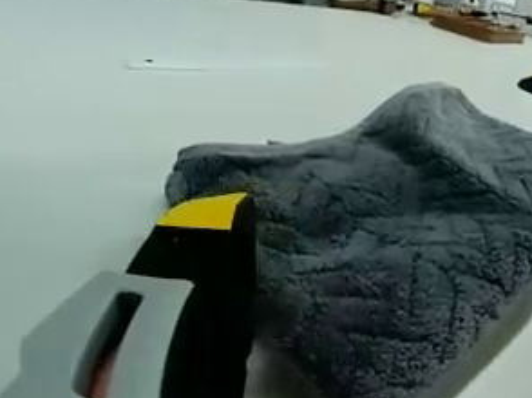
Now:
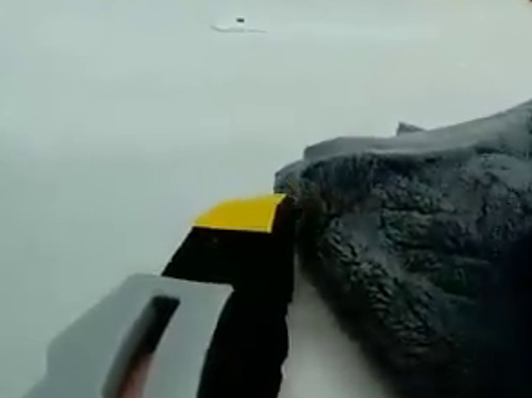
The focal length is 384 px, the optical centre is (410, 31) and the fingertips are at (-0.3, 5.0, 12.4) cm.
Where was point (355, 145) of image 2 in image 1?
[211, 148]
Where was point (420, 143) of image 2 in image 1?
[264, 150]
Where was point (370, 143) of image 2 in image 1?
[222, 147]
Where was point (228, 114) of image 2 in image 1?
[147, 135]
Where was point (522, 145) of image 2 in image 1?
[347, 152]
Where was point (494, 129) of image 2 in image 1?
[331, 140]
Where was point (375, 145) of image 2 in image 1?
[225, 148]
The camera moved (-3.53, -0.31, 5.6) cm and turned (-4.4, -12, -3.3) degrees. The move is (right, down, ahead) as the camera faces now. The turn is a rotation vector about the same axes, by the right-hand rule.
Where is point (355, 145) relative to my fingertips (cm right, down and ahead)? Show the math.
In image 1: (211, 148)
Lens distortion: too large to triangulate
Depth ≈ 13.2 cm
Right of the camera ≈ -1.9 cm
Down from the camera ≈ 4.1 cm
From the fingertips = (right, down, depth) - fingertips = (-1.9, 4.1, 13.2) - (-0.3, 5.0, 12.4) = (-1.6, -0.9, 0.8) cm
Between the fingers? maybe
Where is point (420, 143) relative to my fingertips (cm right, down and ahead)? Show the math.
In image 1: (264, 150)
Lens distortion: too large to triangulate
Depth ≈ 14.8 cm
Right of the camera ≈ 0.4 cm
Down from the camera ≈ 4.5 cm
From the fingertips = (right, down, depth) - fingertips = (0.4, 4.5, 14.8) - (-0.3, 5.0, 12.4) = (0.7, -0.5, 2.4) cm
Between the fingers? no
